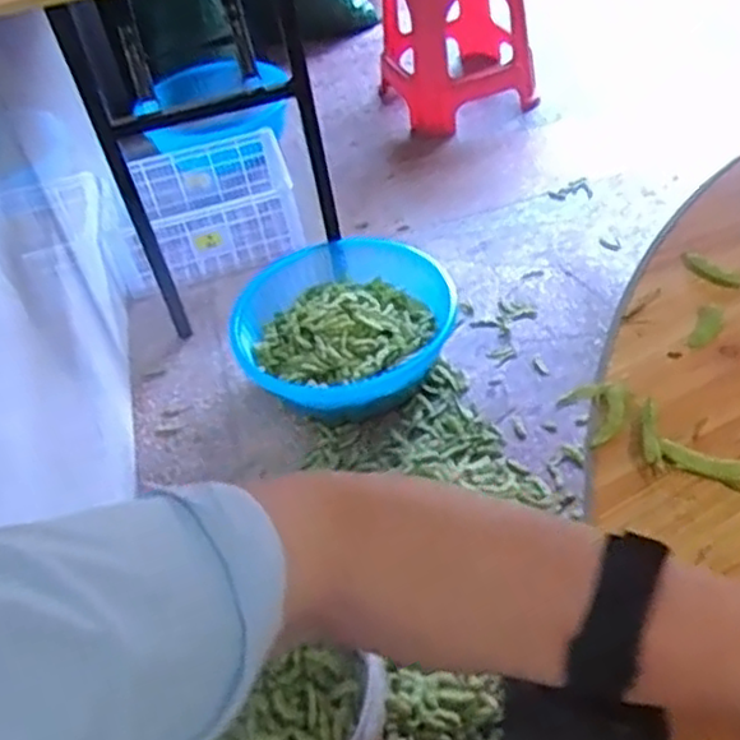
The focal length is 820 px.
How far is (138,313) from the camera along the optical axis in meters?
1.900

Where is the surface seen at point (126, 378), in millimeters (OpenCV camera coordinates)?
(-561, 14, 1967)

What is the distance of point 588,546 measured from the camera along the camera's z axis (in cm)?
34.7

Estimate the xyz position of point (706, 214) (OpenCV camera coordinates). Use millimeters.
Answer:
(277, -127, 654)

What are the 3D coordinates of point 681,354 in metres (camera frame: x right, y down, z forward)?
(0.214, -0.011, 0.555)

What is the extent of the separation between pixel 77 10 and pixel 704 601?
1.287 m

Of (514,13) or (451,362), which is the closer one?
(451,362)

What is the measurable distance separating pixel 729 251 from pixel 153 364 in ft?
4.389

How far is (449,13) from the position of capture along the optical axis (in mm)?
2183

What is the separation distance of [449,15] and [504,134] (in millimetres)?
362

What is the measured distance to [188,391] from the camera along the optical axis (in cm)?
175.3

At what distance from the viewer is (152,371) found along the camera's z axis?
1743 millimetres

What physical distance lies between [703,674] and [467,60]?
232.0cm

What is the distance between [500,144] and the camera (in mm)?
2194

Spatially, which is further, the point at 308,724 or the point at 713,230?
the point at 308,724

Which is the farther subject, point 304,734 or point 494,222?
point 494,222

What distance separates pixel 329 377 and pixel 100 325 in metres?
0.663

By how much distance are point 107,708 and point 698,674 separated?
0.710 ft

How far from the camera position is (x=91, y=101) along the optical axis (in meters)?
1.425

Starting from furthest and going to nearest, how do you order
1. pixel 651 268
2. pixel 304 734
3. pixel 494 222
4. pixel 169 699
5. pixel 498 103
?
1. pixel 498 103
2. pixel 494 222
3. pixel 304 734
4. pixel 651 268
5. pixel 169 699

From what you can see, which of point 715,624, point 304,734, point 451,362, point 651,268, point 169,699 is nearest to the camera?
point 169,699

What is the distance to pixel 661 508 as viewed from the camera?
1.569 feet

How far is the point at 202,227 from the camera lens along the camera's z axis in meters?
1.868
